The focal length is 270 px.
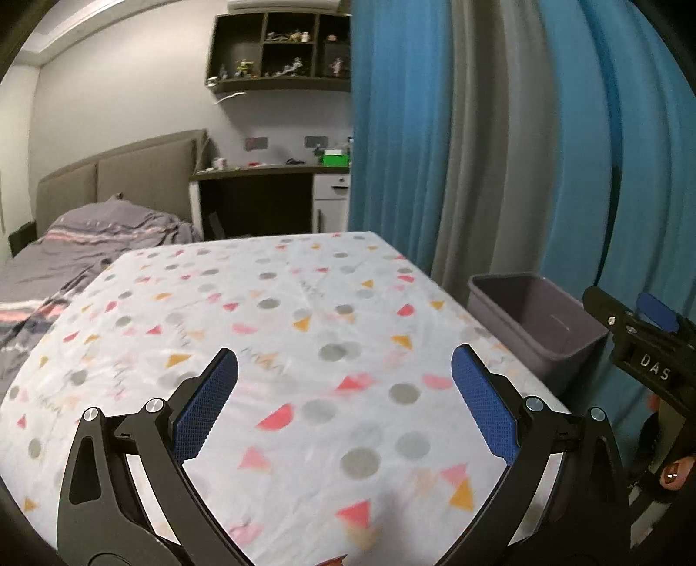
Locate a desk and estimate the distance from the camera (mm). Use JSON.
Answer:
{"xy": [261, 196], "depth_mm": 1535}

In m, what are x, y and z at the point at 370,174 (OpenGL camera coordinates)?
(0.121, 0.472, -1.148)

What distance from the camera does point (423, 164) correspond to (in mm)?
708

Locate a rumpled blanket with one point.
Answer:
(87, 239)

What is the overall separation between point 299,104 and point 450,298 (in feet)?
6.190

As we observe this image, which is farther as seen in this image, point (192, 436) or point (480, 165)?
point (480, 165)

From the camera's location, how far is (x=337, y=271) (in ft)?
1.651

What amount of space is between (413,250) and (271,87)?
1.615 meters

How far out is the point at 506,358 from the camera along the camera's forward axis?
28.5cm

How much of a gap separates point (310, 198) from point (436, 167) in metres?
0.970

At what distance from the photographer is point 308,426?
0.672 feet

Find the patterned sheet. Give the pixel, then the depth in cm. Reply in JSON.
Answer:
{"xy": [304, 348], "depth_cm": 30.2}

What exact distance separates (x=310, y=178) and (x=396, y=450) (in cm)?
144.3

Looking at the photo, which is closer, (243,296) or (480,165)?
(243,296)

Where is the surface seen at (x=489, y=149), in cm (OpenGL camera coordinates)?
(32.8, 29.1, -48.6)

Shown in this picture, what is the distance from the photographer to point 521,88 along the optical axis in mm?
340

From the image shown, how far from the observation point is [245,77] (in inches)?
53.03

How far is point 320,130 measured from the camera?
70.79 inches

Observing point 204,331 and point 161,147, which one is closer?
point 204,331

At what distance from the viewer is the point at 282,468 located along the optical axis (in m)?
0.164
